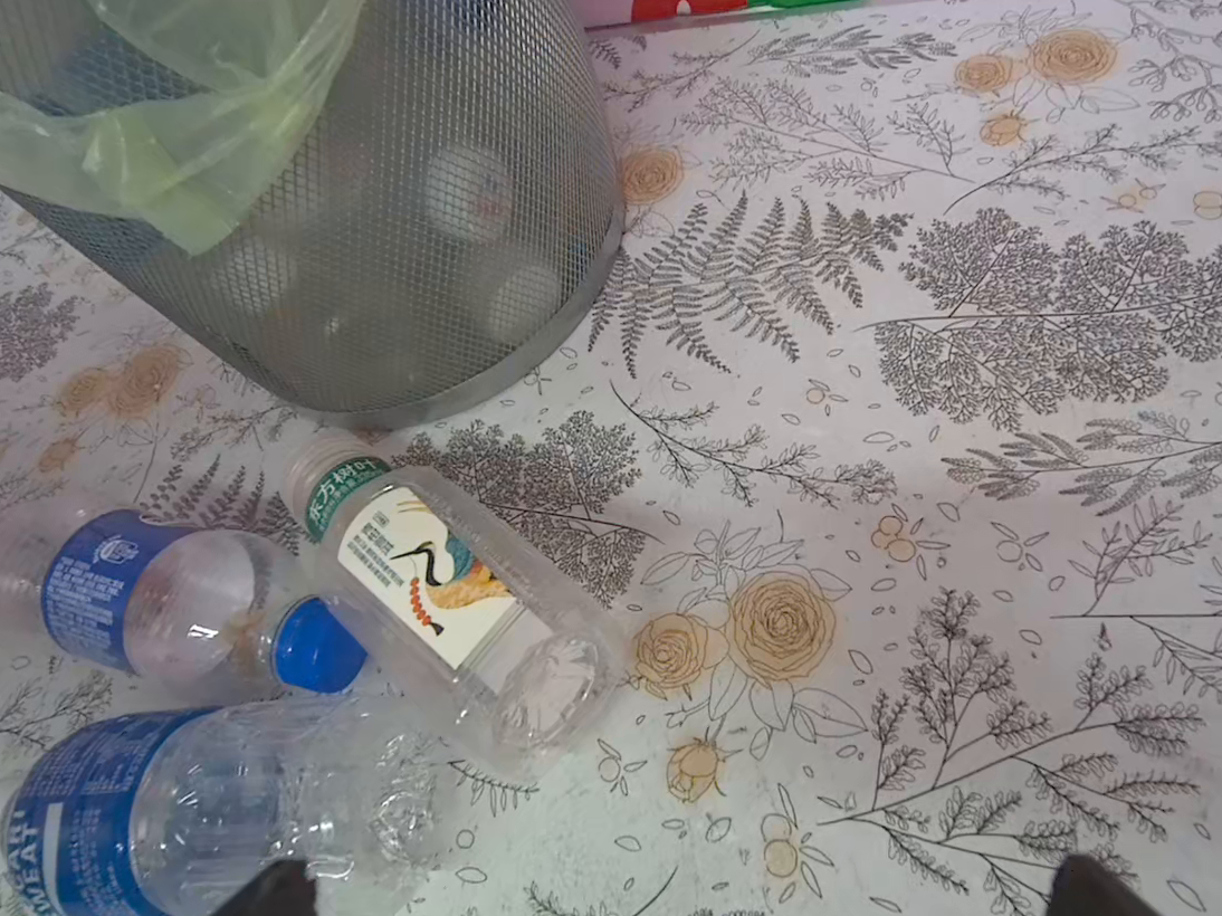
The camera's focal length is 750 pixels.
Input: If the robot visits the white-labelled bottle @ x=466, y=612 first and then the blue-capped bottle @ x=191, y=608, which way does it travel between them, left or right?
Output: left
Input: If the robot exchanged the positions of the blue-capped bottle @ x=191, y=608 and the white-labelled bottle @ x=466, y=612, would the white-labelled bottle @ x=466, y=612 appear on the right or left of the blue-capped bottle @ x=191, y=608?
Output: left
